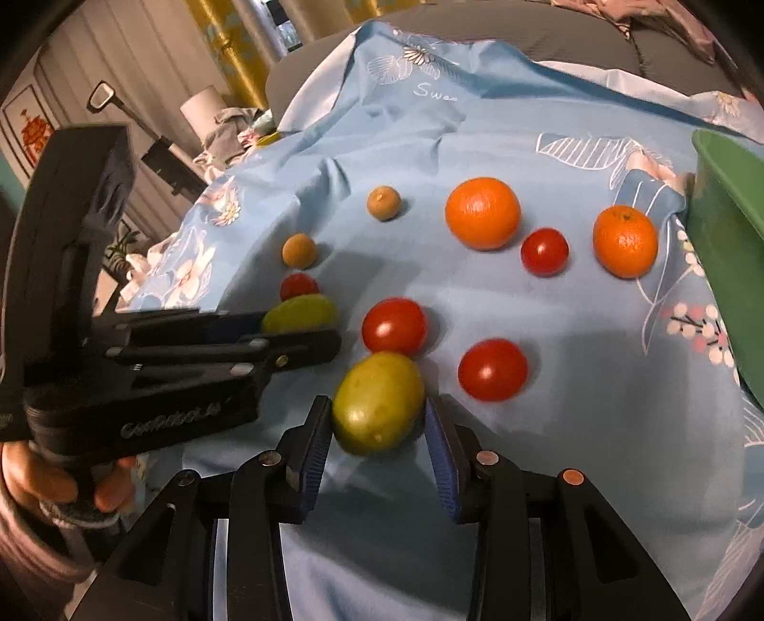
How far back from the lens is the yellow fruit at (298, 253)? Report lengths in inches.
7.9 inches
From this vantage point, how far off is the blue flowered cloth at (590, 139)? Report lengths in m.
0.154 meters
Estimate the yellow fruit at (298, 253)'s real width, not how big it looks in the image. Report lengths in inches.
1.0 inches
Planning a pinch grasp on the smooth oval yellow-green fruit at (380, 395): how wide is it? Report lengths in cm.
3.2 centimeters
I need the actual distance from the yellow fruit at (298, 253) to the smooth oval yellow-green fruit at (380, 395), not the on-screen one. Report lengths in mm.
138 millimeters
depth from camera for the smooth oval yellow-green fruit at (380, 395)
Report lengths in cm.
10.4 centimeters
